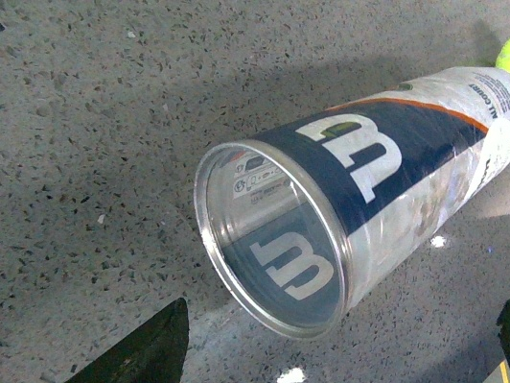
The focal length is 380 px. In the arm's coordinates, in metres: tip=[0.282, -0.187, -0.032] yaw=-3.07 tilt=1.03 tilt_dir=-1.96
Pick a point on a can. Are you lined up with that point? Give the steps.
Can: pixel (297, 253)
Where the gripper would land, going straight down: (213, 336)
Error right in the picture ≈ 0.036 m
Error up in the picture ≈ 0.042 m
Picture right, in the arm's axes = (cos(yaw), sin(yaw)) = (cos(-3.07), sin(-3.07)) = (-0.997, -0.072)
Picture up, in the arm's axes = (-sin(yaw), cos(yaw)) = (0.072, -0.997)
Move = error right × picture right + error up × picture up = 0.036 × (-0.997, -0.072) + 0.042 × (0.072, -0.997) = (-0.033, -0.044) m
New position = tip + move = (0.282, -0.187) + (-0.033, -0.044) = (0.249, -0.231) m
Distance to move = √((-0.033)² + (-0.044)²) = 0.055 m
Lined up (within 0.02 m)? 0.055 ≥ 0.02, so no
